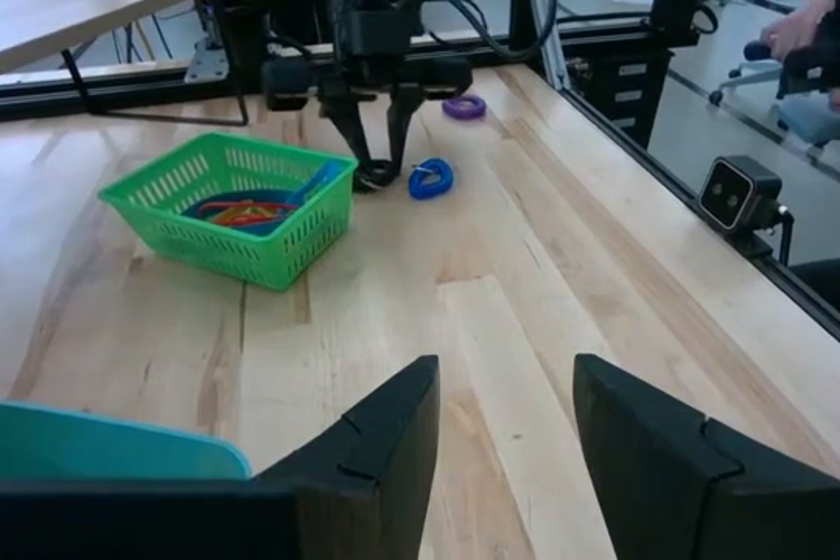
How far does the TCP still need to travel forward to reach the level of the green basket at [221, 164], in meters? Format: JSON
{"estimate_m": 0.342}

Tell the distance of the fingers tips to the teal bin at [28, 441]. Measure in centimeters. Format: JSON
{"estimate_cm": 23.7}

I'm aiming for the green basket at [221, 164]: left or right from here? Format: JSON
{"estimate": "left"}

